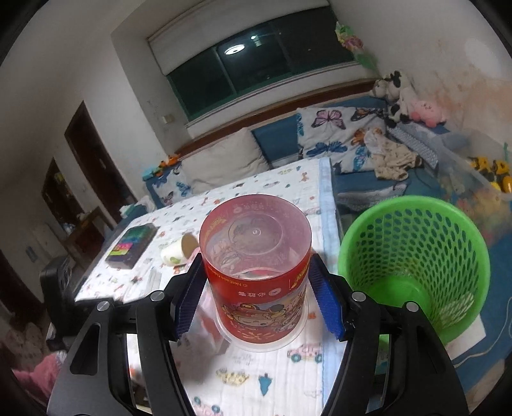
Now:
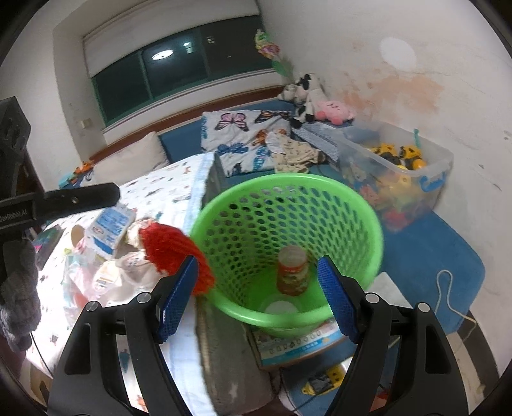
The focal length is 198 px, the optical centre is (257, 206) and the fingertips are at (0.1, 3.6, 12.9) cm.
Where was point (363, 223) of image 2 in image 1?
[475, 253]
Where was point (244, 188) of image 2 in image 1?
[381, 209]
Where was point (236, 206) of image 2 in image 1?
[372, 226]
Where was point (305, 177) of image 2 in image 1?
[431, 201]
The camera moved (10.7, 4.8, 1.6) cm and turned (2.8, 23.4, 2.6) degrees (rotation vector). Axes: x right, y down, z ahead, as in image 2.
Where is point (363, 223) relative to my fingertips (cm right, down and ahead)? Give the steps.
Match in image 1: (475, 253)
Lens distortion: too large to triangulate
Depth by eye: about 26.1 cm
Right of the camera: about 15.6 cm
Down from the camera: about 2.5 cm
From the fingertips = (right, down, depth) - fingertips = (15.6, 2.5, 26.1) - (0.1, 3.6, 12.9) = (15.5, -1.1, 13.2) cm
Would closing now pinch that exact spot? no
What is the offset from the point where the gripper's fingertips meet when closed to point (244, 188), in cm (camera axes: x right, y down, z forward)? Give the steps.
Match in image 1: (381, 209)
Lens distortion: too large to triangulate
Depth by eye: about 35.3 cm
Right of the camera = (x - centre x) * depth / focal length = (244 - 257) * 35.3 / 198 = -2.3 cm
Down from the camera = (y - centre y) * depth / focal length = (188 - 206) * 35.3 / 198 = -3.2 cm
From the fingertips = (right, down, depth) - fingertips = (-2.3, -3.2, 35.3) - (0.1, 3.6, 12.9) = (-2.4, -6.8, 22.4) cm
Would closing now pinch that exact spot? no
